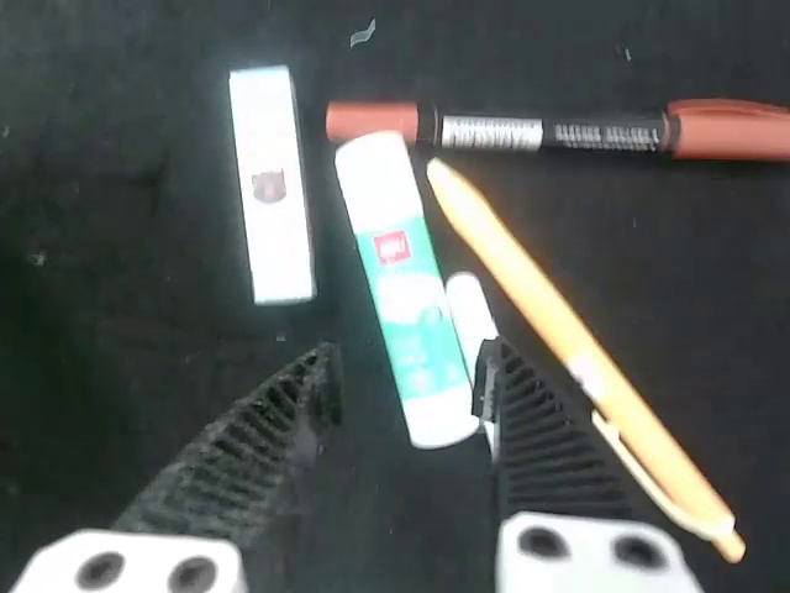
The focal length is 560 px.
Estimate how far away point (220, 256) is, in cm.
16.6
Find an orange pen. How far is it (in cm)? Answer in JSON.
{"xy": [556, 332], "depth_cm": 15.9}
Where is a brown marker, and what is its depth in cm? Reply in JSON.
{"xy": [556, 127], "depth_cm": 16.6}
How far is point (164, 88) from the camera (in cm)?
16.4
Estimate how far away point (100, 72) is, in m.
0.16
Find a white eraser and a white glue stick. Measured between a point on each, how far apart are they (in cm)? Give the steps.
White eraser: at (272, 185), depth ≈ 15.2 cm
White glue stick: at (401, 320), depth ≈ 15.1 cm
Gap across the image ≈ 5.1 cm
Depth gap = 15.2 - 15.1 = 0.1 cm
Total distance = √(gap across the image² + depth gap²) = √(5.1² + 0.1²) = 5.1 cm
